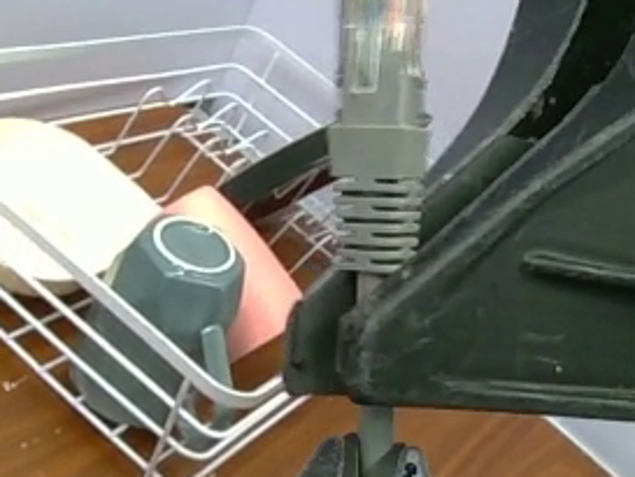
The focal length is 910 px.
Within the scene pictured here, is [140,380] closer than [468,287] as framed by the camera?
No

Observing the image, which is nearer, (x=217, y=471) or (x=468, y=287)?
(x=468, y=287)

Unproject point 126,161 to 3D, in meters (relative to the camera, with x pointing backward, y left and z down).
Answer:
(-0.775, 0.154, -0.061)

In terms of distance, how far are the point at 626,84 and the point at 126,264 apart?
392 millimetres

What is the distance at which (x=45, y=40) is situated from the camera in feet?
2.445

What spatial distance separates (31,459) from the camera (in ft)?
1.733

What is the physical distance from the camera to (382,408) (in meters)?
0.135

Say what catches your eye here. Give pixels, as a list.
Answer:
- thin grey cable (368, 417)

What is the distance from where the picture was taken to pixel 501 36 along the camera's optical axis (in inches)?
30.35

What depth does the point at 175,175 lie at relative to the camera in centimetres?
79.3

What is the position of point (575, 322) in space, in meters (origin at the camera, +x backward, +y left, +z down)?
(-0.147, -0.043, 0.014)

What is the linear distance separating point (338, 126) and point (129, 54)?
70.4cm

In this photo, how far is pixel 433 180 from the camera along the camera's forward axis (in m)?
0.162

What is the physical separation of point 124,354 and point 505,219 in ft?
1.332

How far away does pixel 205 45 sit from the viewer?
2.860 feet

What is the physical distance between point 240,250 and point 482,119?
425 millimetres

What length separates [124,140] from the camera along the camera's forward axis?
30.92 inches
